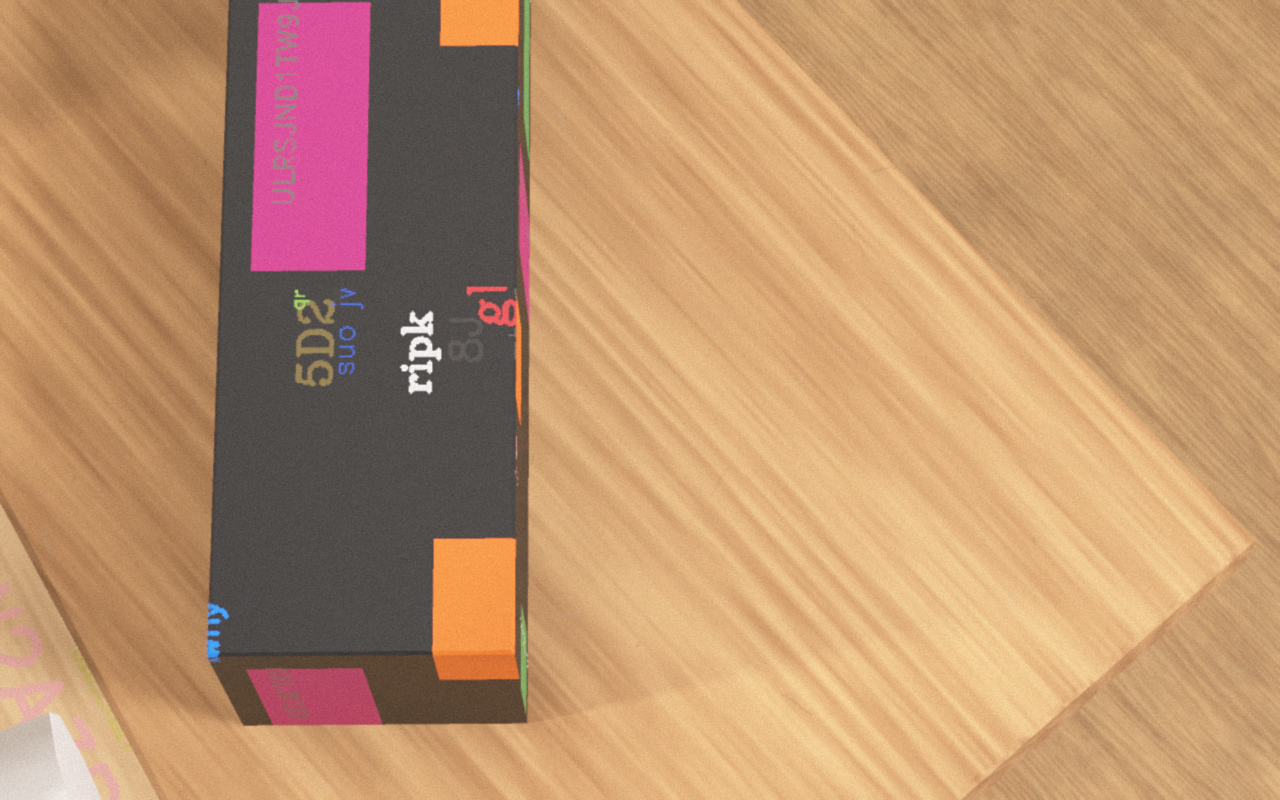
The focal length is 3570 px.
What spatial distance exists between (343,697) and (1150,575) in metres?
0.202

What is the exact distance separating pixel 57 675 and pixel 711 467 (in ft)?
0.557

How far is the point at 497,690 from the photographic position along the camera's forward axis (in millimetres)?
841

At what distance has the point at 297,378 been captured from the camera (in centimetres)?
82.8

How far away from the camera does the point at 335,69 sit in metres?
0.852

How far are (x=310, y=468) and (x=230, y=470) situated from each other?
0.060 feet

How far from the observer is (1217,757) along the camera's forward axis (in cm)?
177.9

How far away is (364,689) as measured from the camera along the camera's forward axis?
0.840 metres

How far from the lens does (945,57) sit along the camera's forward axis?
1.898 m

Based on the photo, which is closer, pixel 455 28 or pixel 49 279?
pixel 455 28

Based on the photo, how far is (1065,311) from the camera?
1.853 metres

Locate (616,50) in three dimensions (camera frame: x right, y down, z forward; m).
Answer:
(-0.006, -0.091, 0.931)

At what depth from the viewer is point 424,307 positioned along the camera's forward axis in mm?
833

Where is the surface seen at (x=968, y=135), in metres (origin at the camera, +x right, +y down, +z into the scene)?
(0.173, -0.139, 1.884)

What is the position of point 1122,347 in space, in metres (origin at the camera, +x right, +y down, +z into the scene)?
(0.249, -0.027, 1.846)

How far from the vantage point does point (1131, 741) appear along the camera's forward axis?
1782 millimetres

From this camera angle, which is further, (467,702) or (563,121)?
(563,121)

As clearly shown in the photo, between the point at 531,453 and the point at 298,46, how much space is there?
120mm

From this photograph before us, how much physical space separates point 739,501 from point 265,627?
14.0cm

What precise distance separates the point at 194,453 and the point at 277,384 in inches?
3.05
